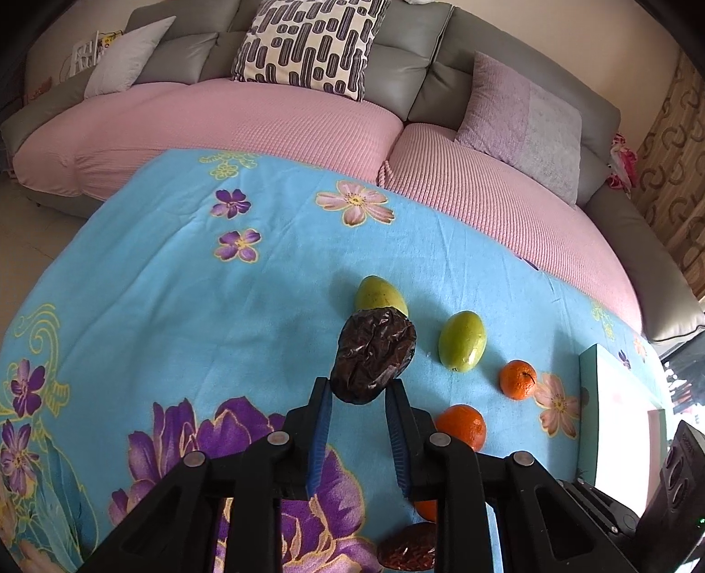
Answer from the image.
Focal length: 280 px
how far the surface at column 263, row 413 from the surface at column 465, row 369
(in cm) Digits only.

15

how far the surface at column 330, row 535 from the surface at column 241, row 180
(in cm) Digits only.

33

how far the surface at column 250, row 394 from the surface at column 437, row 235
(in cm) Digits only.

25

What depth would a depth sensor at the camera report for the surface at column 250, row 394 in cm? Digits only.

16

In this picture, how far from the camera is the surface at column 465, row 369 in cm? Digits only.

20

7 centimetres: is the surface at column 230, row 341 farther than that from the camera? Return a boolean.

true

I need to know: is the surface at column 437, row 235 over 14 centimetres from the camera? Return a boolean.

true

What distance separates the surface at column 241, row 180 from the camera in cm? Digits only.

28

